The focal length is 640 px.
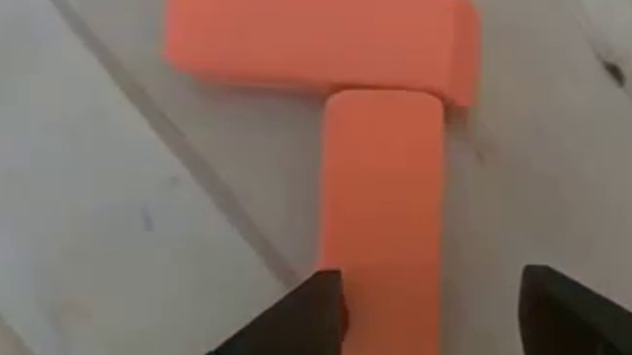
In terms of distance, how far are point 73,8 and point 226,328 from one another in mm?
72

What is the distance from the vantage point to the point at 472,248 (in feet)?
0.400

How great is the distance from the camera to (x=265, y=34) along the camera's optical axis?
0.121 m

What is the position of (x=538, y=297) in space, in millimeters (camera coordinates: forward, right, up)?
(94, 34, -18)

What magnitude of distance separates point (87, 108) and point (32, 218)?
0.94 inches

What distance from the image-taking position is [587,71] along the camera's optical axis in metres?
0.125

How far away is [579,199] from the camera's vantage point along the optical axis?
0.122 metres

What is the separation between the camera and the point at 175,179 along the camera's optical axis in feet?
0.420

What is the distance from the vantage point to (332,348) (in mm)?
93

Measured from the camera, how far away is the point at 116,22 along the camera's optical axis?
134 mm

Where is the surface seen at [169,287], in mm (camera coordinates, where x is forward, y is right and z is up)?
(125, -28, -21)

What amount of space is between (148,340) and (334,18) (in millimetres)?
70

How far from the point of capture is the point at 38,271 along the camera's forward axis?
0.418 feet

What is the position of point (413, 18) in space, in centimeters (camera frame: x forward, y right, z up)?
(11.9, 1.8, 3.0)

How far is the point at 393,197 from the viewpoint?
0.114 metres

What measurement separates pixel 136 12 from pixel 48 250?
50 millimetres

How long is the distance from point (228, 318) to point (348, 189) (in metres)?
0.035

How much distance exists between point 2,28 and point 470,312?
0.110 meters
